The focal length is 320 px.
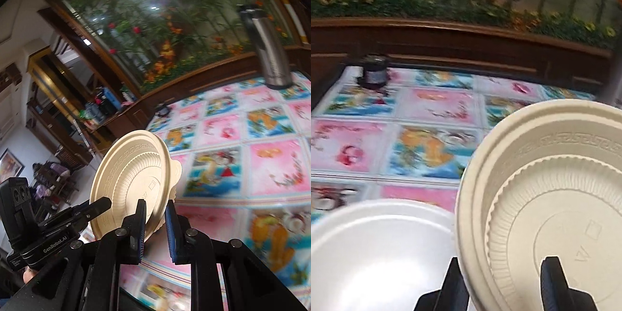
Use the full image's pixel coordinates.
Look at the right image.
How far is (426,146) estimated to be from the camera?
0.457m

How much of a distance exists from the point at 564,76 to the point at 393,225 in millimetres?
1377

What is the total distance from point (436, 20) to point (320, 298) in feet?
4.309

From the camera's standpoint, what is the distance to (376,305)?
0.671 ft

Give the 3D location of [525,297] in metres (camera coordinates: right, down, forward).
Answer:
(0.028, 0.069, 0.140)

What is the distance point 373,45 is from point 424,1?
297 mm

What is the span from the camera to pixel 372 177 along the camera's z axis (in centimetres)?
38.7

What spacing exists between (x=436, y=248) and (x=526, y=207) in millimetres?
88

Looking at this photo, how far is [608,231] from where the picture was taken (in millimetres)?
168

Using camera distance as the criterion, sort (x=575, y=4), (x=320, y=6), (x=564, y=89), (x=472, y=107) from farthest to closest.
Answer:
1. (x=575, y=4)
2. (x=320, y=6)
3. (x=564, y=89)
4. (x=472, y=107)

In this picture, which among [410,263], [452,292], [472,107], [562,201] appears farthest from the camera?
[472,107]

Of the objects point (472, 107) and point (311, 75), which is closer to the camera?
point (472, 107)

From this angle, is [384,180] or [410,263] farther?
[384,180]

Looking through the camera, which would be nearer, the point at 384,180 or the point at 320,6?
the point at 384,180

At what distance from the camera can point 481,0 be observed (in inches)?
50.82

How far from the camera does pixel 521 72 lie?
1394mm

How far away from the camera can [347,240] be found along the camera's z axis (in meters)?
0.207

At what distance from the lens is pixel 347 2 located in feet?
3.949

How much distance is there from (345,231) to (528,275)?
0.433 ft

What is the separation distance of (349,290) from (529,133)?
0.167 m

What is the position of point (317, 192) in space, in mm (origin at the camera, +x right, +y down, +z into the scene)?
(-183, 41, 351)

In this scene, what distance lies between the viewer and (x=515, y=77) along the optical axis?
740 millimetres

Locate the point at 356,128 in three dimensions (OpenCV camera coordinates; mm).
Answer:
(-175, -45, 477)
